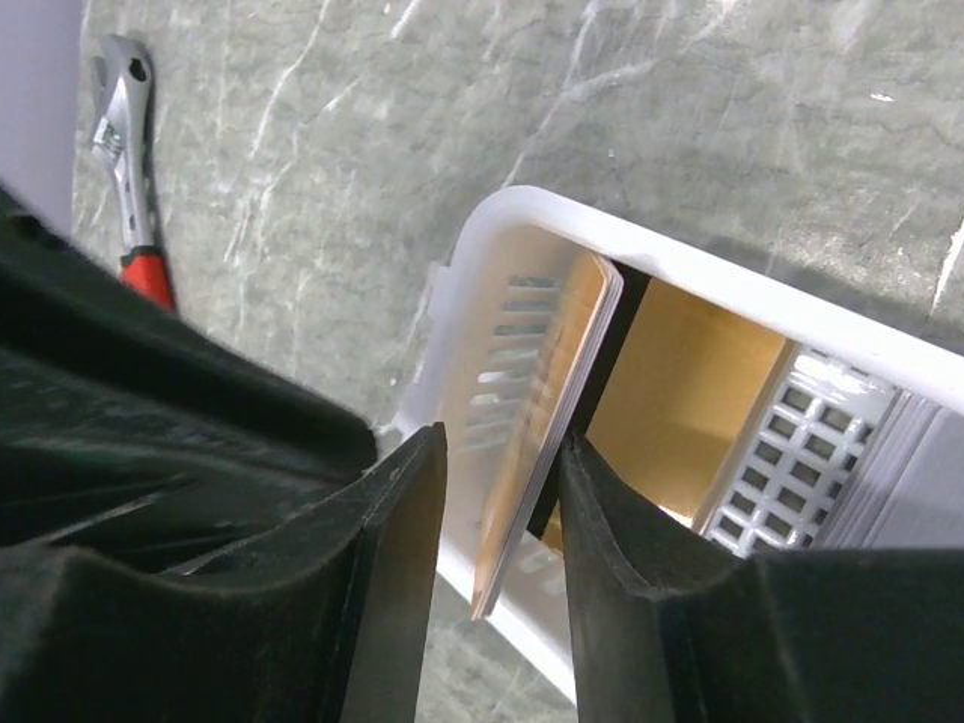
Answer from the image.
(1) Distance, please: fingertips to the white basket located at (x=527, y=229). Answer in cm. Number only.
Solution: 5.2
